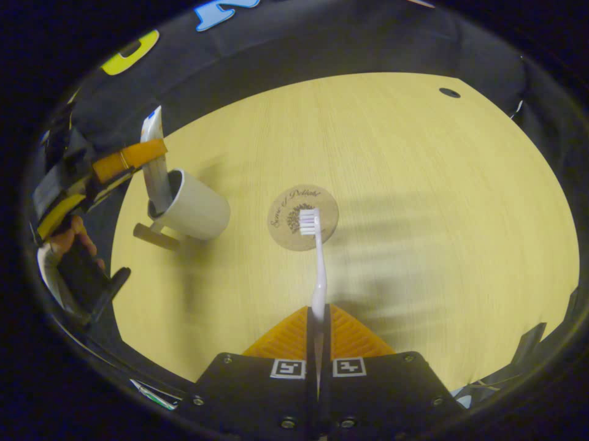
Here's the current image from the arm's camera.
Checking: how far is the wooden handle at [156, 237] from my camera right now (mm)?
253
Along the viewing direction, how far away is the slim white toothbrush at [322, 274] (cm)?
14.8
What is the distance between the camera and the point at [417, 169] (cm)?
22.7
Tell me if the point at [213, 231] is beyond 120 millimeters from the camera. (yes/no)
yes
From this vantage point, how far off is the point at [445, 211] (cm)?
19.2
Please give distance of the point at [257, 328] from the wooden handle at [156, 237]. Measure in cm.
21.5
